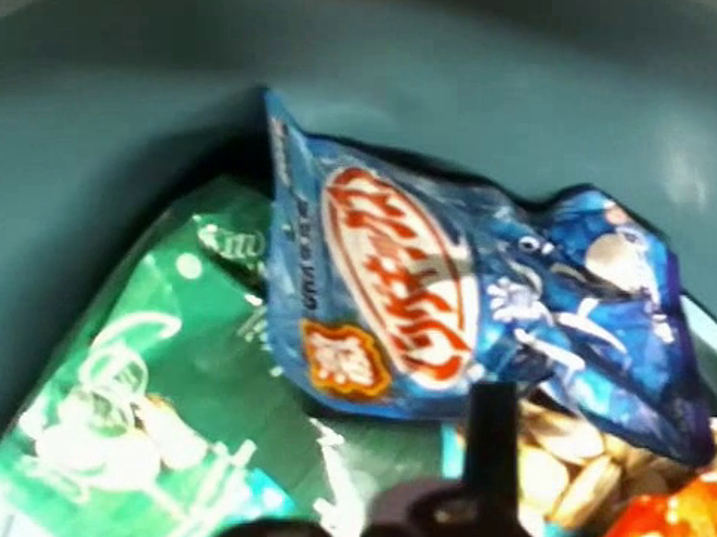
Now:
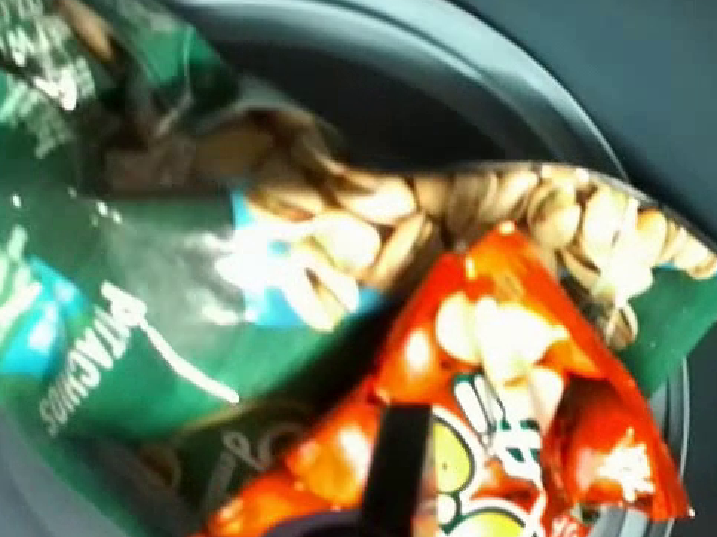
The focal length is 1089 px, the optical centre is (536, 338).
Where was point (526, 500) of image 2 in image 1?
out of view
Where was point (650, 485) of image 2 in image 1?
out of view
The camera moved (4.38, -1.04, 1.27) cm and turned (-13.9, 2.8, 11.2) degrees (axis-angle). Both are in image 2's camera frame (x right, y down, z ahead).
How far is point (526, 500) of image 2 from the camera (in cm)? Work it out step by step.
In image 1: out of view, so can't triangulate
Depth by eye: about 24.7 cm
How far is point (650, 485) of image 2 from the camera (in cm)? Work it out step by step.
In image 1: out of view, so can't triangulate
Depth by eye: about 25.6 cm
